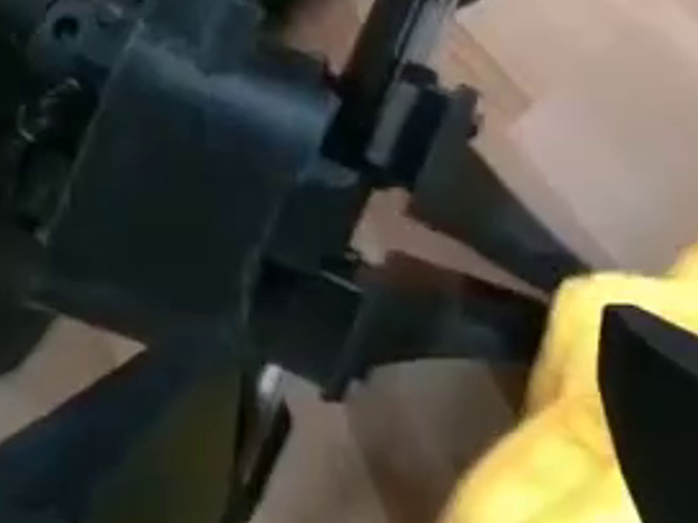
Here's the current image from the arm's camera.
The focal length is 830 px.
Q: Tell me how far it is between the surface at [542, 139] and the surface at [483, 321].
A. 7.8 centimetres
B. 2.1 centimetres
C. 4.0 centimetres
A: A
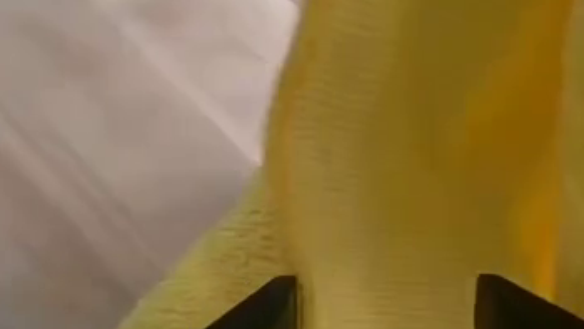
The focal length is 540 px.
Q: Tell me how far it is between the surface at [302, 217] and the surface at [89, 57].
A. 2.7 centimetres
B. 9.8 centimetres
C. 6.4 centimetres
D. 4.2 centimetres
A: B
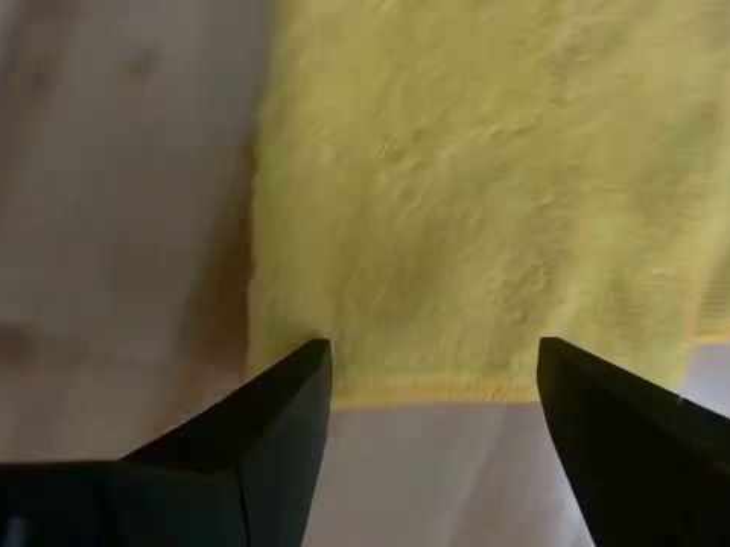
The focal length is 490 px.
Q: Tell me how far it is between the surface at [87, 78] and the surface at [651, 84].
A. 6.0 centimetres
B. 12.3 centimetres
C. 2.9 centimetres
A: B
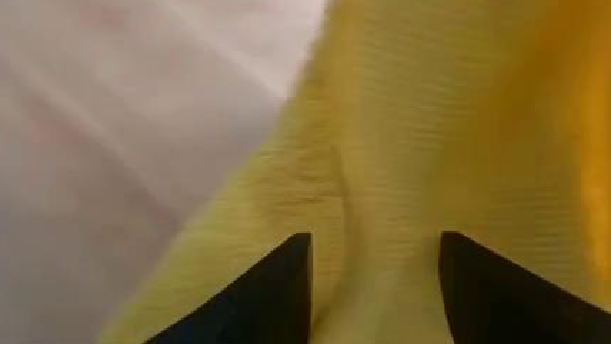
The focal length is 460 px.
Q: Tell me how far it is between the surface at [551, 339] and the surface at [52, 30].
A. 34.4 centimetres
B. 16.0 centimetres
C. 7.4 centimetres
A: B
